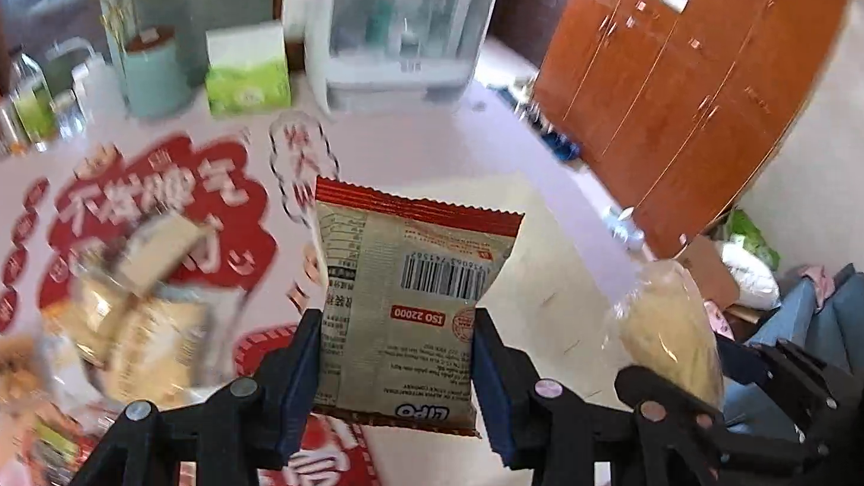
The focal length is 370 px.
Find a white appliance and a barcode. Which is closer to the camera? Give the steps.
White appliance: pixel (393, 21), depth ≈ 44.5 cm
Barcode: pixel (443, 276), depth ≈ 10.5 cm
Compare the depths: 10.5 < 44.5
Answer: barcode
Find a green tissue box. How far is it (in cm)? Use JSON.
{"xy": [248, 78], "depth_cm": 48.5}
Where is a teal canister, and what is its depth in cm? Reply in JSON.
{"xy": [155, 75], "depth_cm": 43.1}
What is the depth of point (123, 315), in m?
0.271
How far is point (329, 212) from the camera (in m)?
0.113
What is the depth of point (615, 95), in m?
1.543
